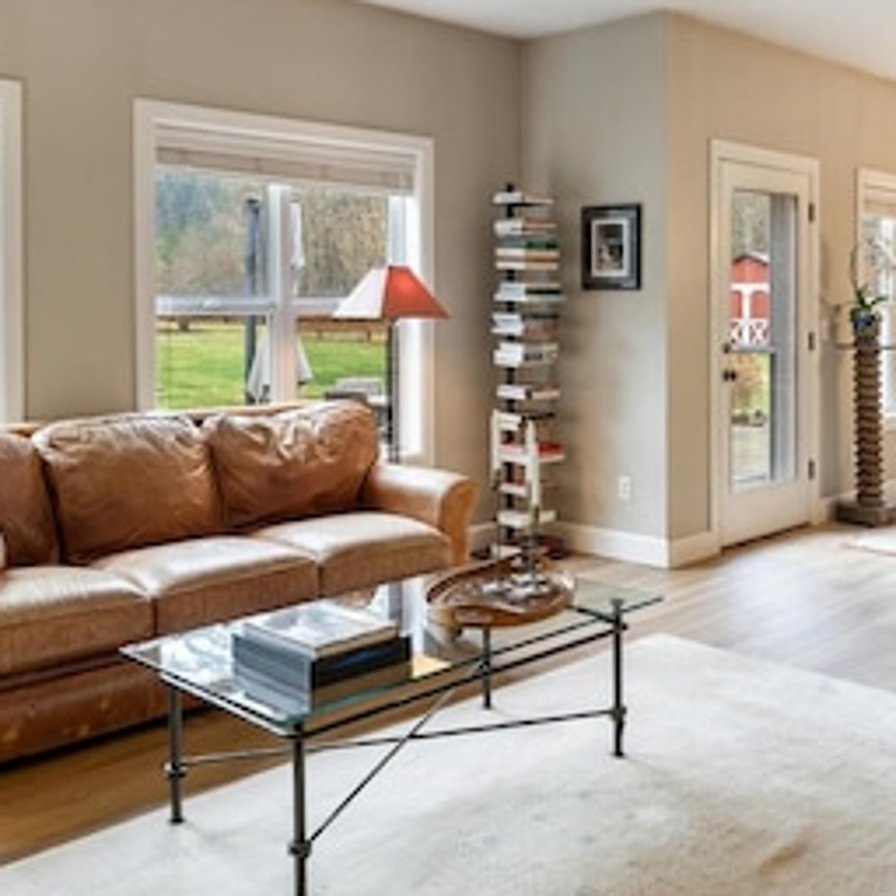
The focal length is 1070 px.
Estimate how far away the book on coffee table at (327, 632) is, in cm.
252.9
